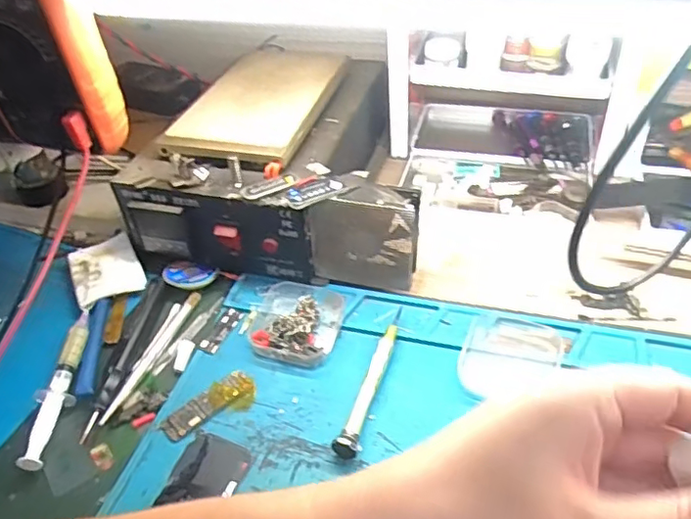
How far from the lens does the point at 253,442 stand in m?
0.370

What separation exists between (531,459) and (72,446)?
0.319 meters

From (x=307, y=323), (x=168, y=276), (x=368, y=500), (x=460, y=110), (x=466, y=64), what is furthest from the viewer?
(x=460, y=110)

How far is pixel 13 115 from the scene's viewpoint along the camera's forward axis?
1.267 ft

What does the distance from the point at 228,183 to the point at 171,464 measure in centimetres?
20.4

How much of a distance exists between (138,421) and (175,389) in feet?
0.103

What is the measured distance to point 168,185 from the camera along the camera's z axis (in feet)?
1.449

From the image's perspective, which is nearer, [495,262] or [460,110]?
[495,262]

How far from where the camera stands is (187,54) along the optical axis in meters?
0.685

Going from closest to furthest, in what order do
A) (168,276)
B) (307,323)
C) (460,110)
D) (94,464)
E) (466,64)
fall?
1. (94,464)
2. (307,323)
3. (168,276)
4. (466,64)
5. (460,110)

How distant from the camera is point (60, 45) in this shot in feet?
1.087

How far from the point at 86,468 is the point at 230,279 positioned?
0.173 m

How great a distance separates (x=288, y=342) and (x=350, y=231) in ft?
0.326

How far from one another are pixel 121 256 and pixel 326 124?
8.28 inches

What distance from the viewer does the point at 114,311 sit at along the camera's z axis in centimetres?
45.8

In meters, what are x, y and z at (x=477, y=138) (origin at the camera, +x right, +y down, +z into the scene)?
(0.150, -0.138, 0.652)

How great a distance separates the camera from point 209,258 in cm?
46.7

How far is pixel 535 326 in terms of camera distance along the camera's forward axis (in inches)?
16.38

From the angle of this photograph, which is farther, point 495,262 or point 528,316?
point 495,262

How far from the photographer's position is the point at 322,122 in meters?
0.499

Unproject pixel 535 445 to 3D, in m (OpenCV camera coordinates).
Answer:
(0.057, 0.055, 0.170)

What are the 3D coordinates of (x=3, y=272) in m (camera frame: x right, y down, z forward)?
(-0.305, 0.012, 0.511)

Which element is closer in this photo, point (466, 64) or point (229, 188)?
point (229, 188)
